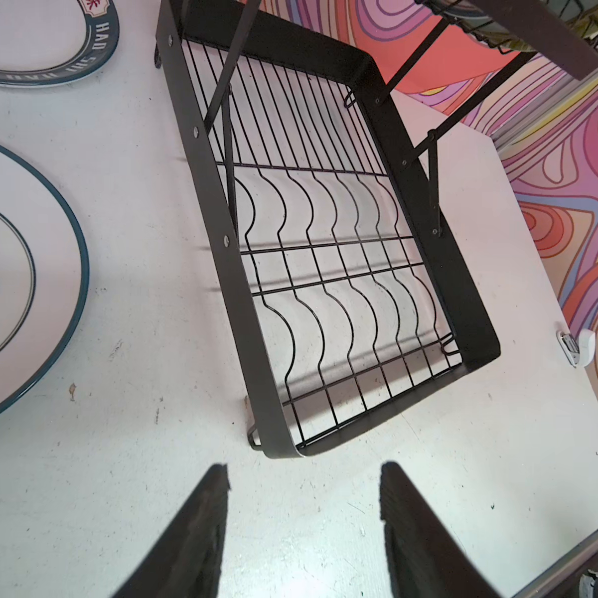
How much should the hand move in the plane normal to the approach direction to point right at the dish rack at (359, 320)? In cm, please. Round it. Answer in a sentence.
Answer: Aligning the claw with the dish rack at (359, 320) in the gripper's own frame takes 6 centimeters to the right and 9 centimeters down.
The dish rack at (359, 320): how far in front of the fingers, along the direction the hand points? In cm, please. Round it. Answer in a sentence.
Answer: The along-axis distance from the fingertips to the dish rack at (359, 320) works out to 24 centimeters.
